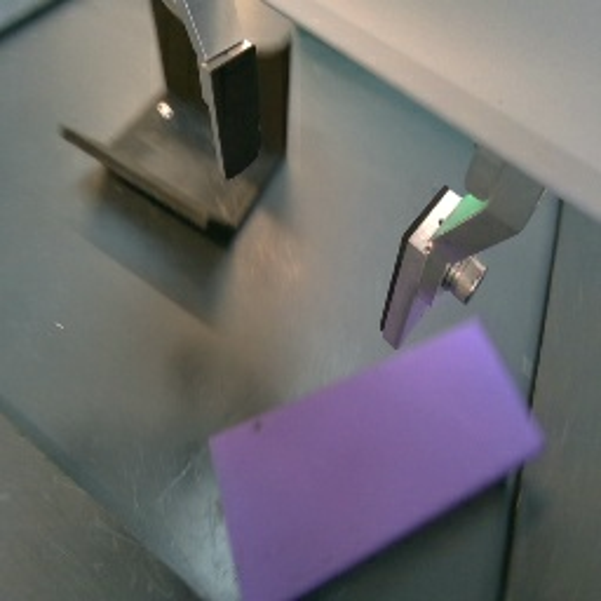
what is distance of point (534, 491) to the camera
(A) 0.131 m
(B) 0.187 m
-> (B) 0.187 m
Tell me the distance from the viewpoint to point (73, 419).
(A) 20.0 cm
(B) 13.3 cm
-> (A) 20.0 cm
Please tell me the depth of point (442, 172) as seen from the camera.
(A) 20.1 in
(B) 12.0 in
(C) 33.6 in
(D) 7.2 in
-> (B) 12.0 in
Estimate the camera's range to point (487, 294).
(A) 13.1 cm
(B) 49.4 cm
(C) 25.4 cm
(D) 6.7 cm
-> (C) 25.4 cm
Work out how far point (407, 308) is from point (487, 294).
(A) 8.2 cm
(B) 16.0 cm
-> (B) 16.0 cm
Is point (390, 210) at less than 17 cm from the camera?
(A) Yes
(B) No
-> (B) No
